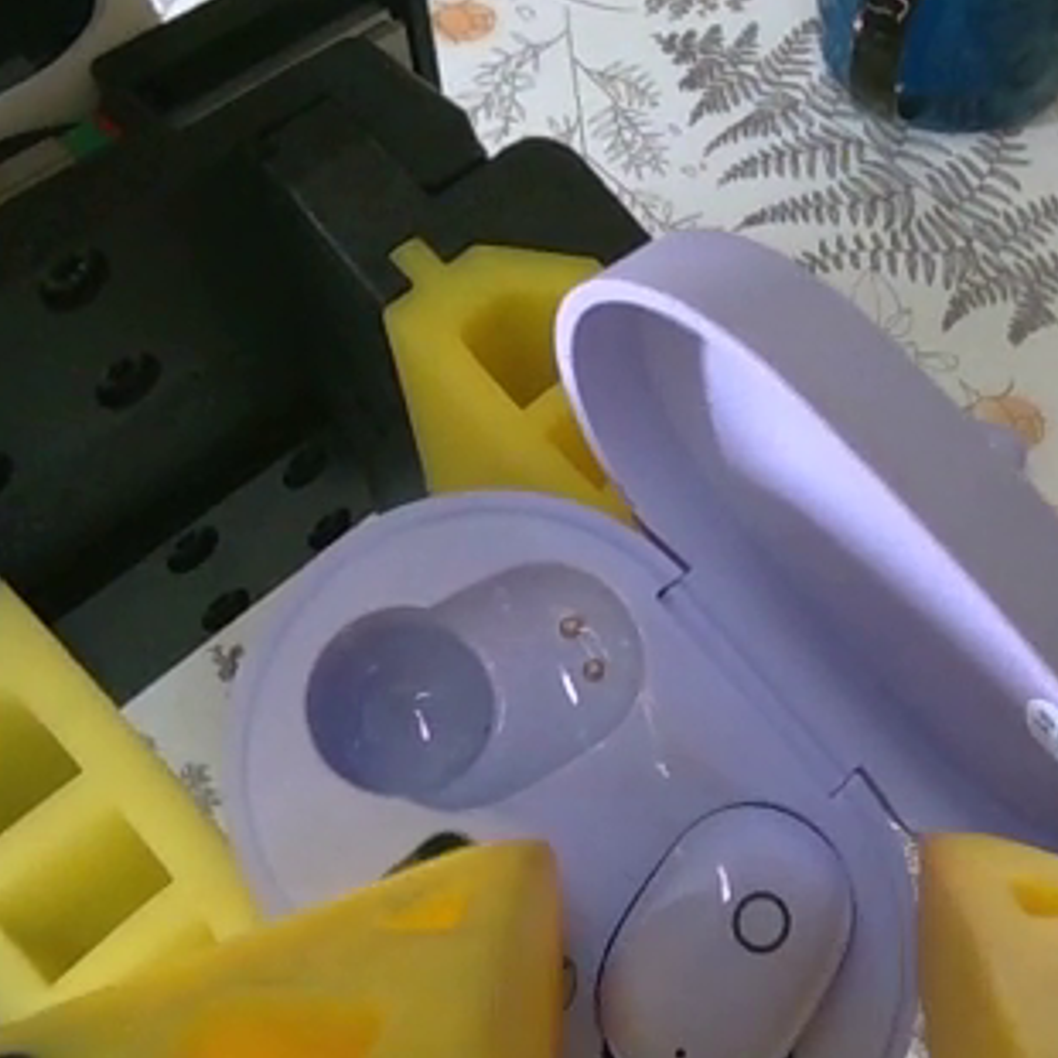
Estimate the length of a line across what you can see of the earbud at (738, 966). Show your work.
Real size ≈ 1.5 cm
Endpoints: (635, 901), (811, 1013)
Apparent size = √((811 - 635)² + (1013 - 901)²) = 209 px
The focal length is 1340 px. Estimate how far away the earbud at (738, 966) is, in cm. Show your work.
Distance = focal length · real size / apparent size = 1340 · 1.5 / 209 = 9.6 cm
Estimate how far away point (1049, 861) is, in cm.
8.4
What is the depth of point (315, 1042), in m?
0.07
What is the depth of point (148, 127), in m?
0.13
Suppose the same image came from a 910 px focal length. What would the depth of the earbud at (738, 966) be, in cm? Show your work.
Distance = focal length · real size / apparent size = 910 · 1.5 / 209 = 6.5 cm
